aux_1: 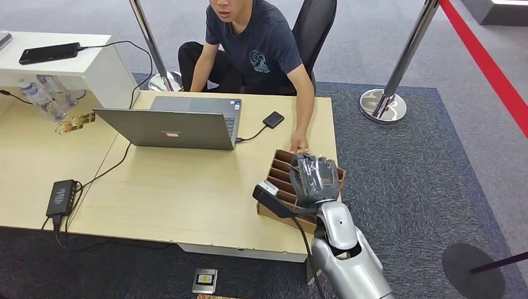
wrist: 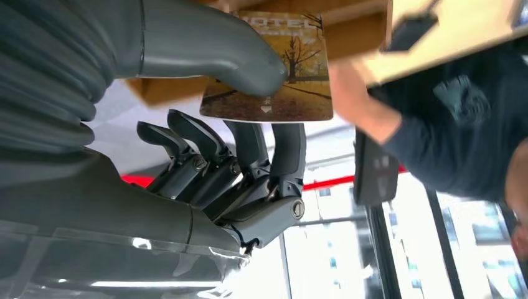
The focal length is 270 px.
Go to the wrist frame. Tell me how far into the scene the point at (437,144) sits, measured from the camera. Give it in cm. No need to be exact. Roughly 51cm.
